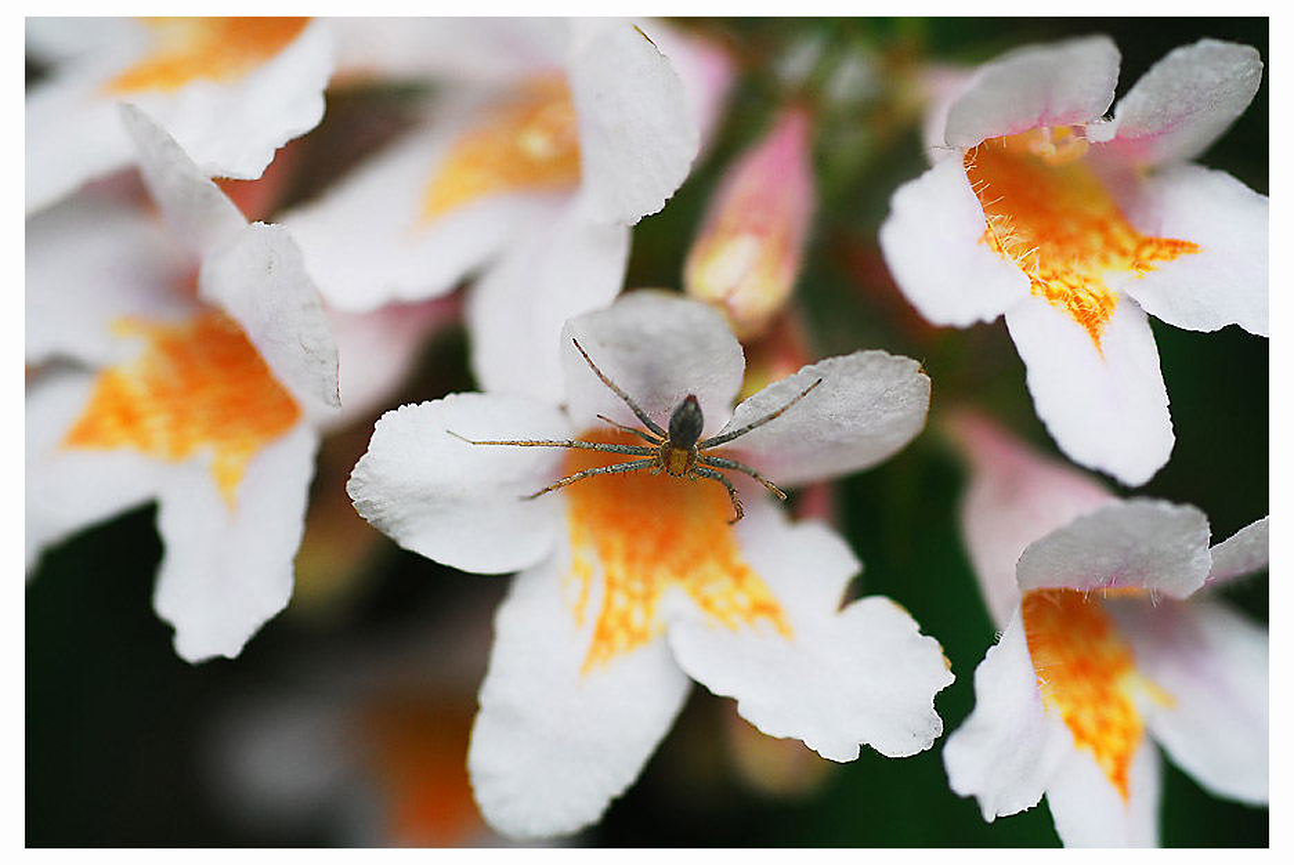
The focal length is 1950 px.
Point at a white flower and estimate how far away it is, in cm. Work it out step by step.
Position in the image: (655, 561)
Opposite edges: (357, 507), (933, 640)
Size in the image = sqrt((933 - 357)^2 + (640 - 507)^2) = 591 px
Actual size: about 2.0 cm
Depth = focal length * actual size / size in the image = 1950 * 2.0 / 591 = 6.6 cm
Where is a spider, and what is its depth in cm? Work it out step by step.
Position in the image: (664, 445)
Opposite edges: (448, 431), (821, 382)
Size in the image = sqrt((821 - 448)^2 + (431 - 382)^2) = 376 px
Actual size: about 1.3 cm
Depth = focal length * actual size / size in the image = 1950 * 1.3 / 376 = 6.7 cm
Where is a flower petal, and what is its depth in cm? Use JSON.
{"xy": [817, 651], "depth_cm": 6.6}
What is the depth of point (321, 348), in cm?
6.4
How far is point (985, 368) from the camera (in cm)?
8.1
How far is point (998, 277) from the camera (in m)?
0.06
